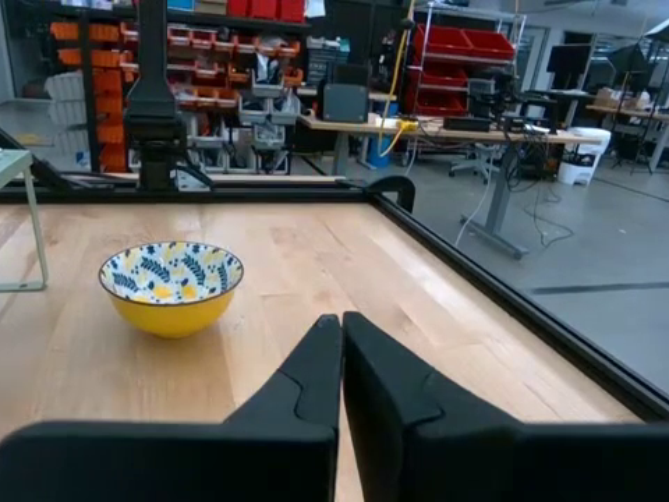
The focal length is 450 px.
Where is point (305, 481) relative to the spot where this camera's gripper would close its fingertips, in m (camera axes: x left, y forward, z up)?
(0.003, -0.075, 0.001)

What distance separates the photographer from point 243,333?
1.319ft

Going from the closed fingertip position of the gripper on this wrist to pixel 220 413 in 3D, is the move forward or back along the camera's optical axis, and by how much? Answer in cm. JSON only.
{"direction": "forward", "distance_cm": 20.2}

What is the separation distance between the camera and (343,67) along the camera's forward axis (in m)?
2.611

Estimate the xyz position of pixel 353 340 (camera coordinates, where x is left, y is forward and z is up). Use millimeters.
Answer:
(-3, 88, -17)

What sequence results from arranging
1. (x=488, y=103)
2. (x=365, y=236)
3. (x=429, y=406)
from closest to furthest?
1. (x=429, y=406)
2. (x=365, y=236)
3. (x=488, y=103)

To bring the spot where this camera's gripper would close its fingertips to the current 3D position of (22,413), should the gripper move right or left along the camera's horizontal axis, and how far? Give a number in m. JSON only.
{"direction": "left", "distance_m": 0.212}

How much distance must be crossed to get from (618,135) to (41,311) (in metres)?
6.073

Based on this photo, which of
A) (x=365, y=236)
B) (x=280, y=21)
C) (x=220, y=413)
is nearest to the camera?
(x=220, y=413)

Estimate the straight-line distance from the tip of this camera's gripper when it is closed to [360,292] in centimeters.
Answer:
39.5

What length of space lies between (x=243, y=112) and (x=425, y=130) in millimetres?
1052

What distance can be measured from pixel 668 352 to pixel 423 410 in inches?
103.28

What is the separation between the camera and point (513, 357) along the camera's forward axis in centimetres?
42.1

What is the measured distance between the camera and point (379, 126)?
263.3 cm

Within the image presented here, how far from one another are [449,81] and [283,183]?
11.828 feet

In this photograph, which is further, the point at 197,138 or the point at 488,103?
the point at 488,103

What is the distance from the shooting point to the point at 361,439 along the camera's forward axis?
0.085 metres

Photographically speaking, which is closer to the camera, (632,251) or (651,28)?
(632,251)

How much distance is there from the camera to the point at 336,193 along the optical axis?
32.24 inches

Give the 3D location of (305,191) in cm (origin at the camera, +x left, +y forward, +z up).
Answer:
(5.3, 81.1, 10.6)

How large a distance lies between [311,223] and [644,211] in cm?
473.5

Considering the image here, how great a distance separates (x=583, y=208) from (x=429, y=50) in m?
2.016

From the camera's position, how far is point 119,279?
1.234ft

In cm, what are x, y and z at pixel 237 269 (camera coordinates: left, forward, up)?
(9.1, 41.3, -1.7)

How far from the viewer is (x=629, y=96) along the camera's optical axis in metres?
4.753

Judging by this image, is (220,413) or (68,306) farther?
(68,306)

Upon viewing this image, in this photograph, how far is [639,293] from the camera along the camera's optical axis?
273.0 cm
